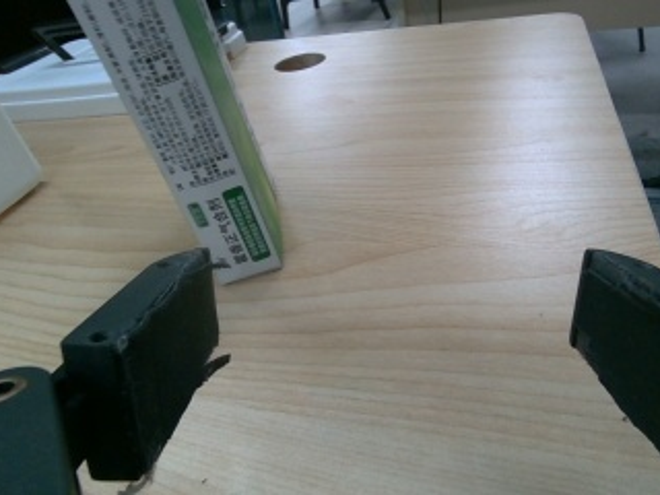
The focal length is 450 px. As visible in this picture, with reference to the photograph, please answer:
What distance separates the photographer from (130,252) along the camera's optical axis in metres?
0.23

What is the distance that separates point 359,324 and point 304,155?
144 mm

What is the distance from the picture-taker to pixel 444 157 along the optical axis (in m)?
0.24

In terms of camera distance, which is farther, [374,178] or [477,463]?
[374,178]

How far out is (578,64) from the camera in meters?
0.31

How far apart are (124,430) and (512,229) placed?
166 mm

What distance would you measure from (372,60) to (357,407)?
33.2 centimetres

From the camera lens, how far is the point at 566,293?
0.513ft

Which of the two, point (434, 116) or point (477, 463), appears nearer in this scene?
point (477, 463)

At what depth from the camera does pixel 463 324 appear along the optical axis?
15.6cm

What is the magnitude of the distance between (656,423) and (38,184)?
1.145ft

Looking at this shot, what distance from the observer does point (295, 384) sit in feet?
0.50

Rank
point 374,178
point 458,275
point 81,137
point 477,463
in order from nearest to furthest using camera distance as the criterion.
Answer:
point 477,463 → point 458,275 → point 374,178 → point 81,137

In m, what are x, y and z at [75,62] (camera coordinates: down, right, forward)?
(-0.184, -0.253, 0.461)

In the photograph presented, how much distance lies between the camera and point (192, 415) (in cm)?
15.0

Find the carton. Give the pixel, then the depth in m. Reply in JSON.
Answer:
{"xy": [194, 133], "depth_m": 0.156}

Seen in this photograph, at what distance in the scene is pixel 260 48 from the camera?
0.49 meters

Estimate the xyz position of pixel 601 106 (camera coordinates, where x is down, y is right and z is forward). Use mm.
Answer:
(-85, 163, 258)
